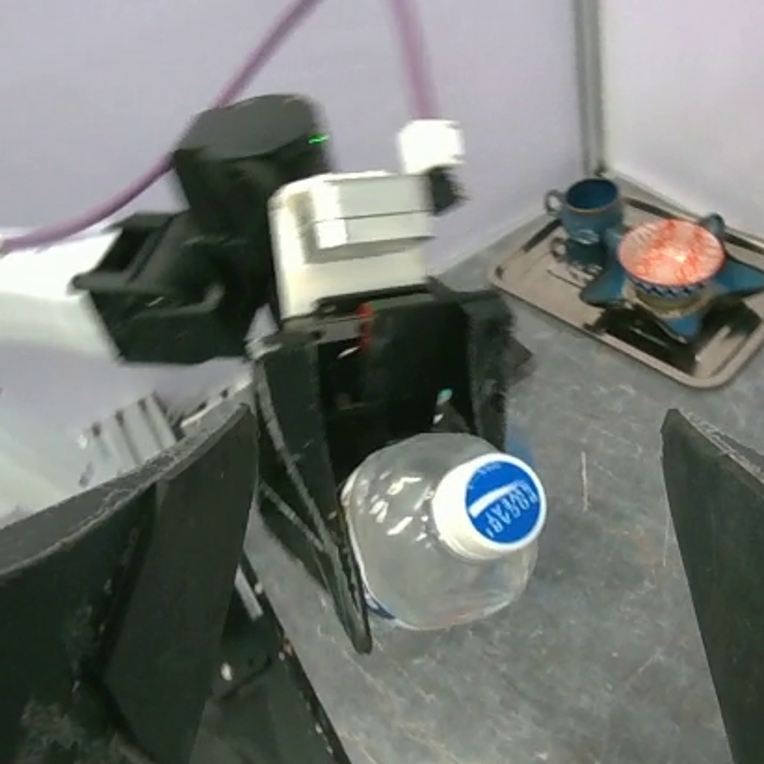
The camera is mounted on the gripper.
To get rid of the part of the metal tray at (x=532, y=276) with a single half-width crop, which side should I cut away, right or left? Format: JSON Answer: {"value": "right"}
If the camera panned right, would the metal tray at (x=532, y=276)'s distance from the centre of the view grow? Format: JSON Answer: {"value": "no"}
